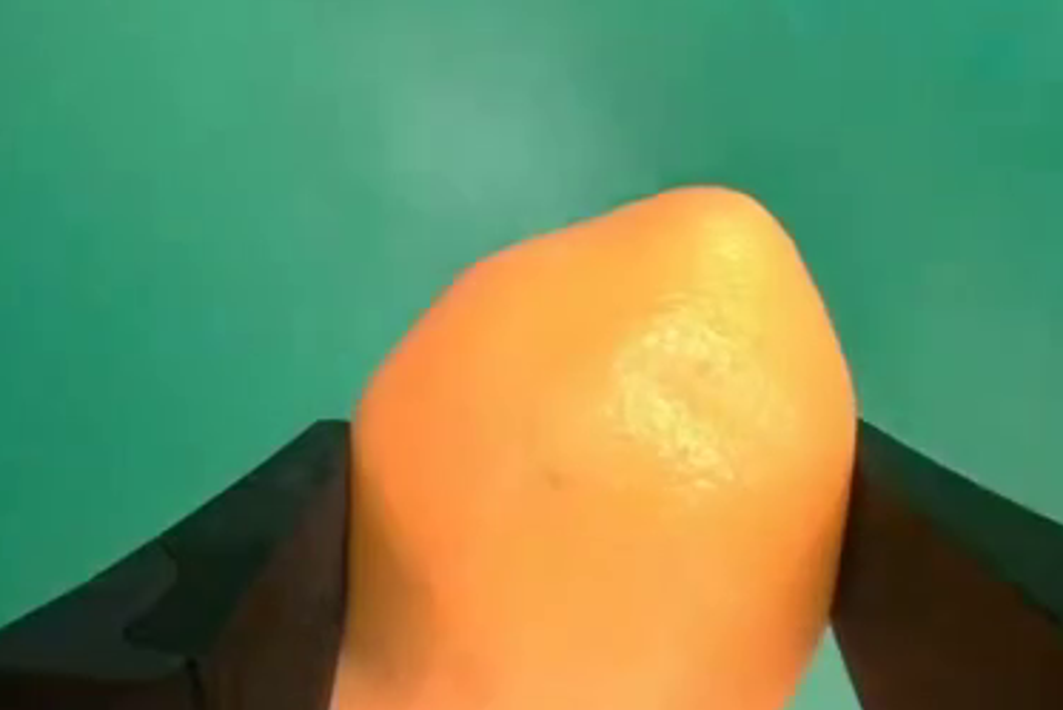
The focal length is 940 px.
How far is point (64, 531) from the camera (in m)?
0.291
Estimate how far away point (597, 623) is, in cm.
8.9
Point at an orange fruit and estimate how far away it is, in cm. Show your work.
Position in the image: (608, 429)
Opposite edges: (355, 494), (841, 529)
Size in pixels = √((841 − 355)² + (529 − 494)²) = 487 px
True size ≈ 4.9 cm
Depth = focal length × true size / size in pixels = 940 × 4.9 / 487 = 9.5 cm
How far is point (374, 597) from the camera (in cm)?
9.5
